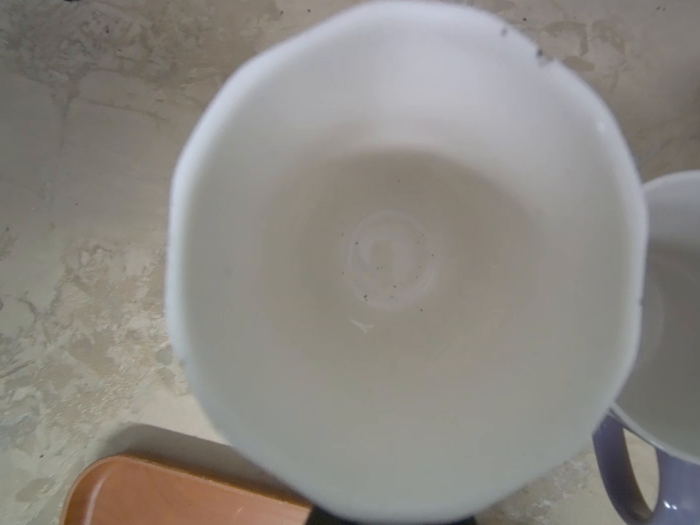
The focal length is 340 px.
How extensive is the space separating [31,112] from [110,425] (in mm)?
230

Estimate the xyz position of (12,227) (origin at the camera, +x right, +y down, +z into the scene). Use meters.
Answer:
(-0.245, -0.024, 0.278)

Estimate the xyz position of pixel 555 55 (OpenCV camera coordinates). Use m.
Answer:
(0.130, -0.122, 0.196)

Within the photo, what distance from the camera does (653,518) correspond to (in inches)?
4.18

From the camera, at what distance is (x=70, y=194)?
0.885 feet

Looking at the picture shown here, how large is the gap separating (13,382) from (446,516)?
12.68 inches

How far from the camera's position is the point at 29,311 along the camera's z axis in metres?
0.266

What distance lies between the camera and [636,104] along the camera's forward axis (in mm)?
181

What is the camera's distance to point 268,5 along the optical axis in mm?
250

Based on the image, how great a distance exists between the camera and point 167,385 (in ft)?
0.765

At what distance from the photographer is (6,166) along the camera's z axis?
0.287 metres

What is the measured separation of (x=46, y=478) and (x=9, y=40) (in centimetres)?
31.4

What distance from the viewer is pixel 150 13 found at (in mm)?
273

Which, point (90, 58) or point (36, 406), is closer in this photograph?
point (36, 406)

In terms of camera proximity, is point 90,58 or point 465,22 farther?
point 90,58

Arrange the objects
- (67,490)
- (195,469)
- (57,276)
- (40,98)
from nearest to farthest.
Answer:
1. (195,469)
2. (67,490)
3. (57,276)
4. (40,98)

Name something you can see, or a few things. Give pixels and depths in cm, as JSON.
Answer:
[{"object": "tray", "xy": [148, 511], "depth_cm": 22.3}]

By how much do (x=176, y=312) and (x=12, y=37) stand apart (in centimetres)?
38.7
